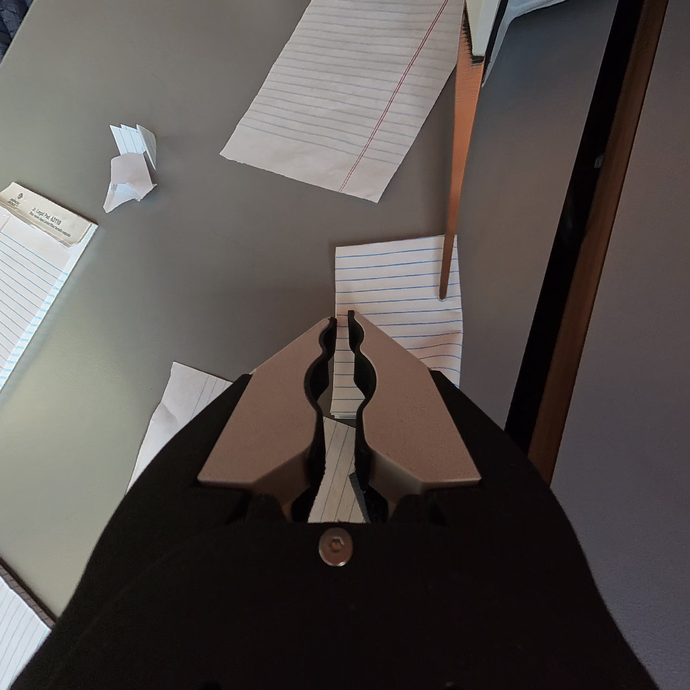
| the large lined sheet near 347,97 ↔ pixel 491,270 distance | 5.8 in |
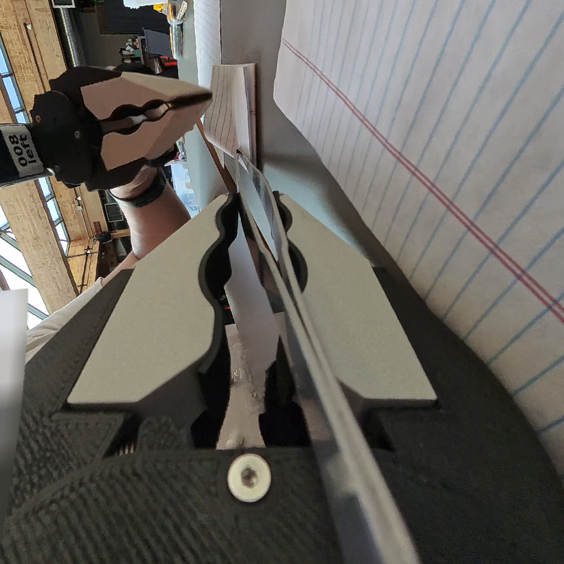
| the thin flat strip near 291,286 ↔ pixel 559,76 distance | 2.6 in |
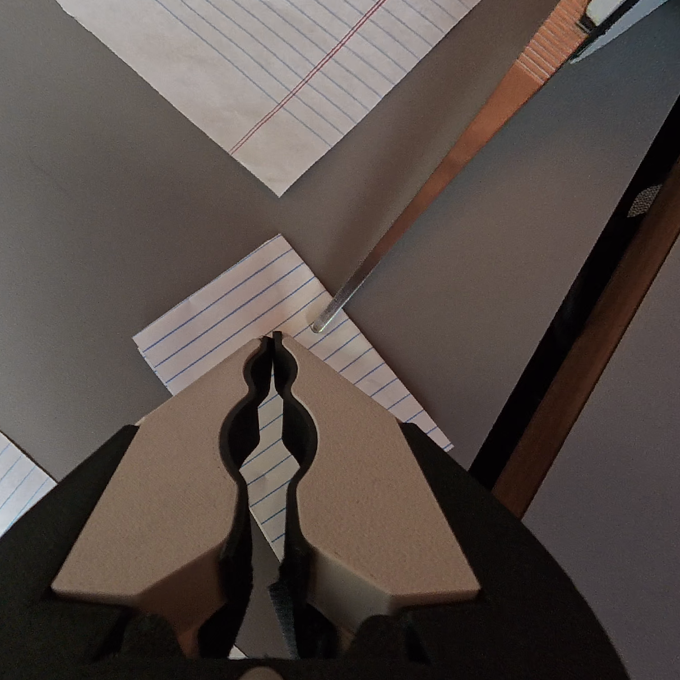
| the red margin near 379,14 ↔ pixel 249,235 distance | 3.7 in |
